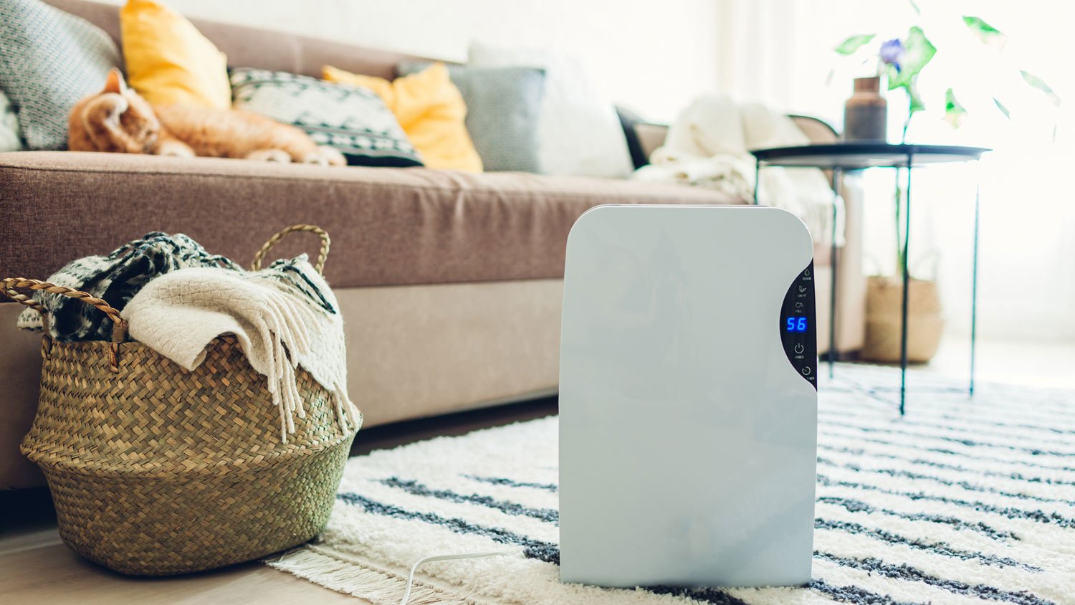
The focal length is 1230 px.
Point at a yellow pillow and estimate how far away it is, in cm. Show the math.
Position in the image: (423, 113)
Edges: (325, 66), (481, 158)
Size in pixels = sqrt((481 - 325)^2 + (158 - 66)^2) = 181 px
Real size ≈ 37.8 cm
Distance = focal length * real size / size in pixels = 1230 * 37.8 / 181 = 256.9 cm
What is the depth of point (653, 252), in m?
1.42
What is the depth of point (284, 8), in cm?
265.9
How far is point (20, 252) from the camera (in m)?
1.59
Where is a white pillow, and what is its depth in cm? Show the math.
Position in the image: (567, 115)
Edges: (476, 42), (620, 178)
Size in pixels = sqrt((620 - 476)^2 + (178 - 42)^2) = 198 px
Real size ≈ 45.2 cm
Distance = focal length * real size / size in pixels = 1230 * 45.2 / 198 = 280.8 cm
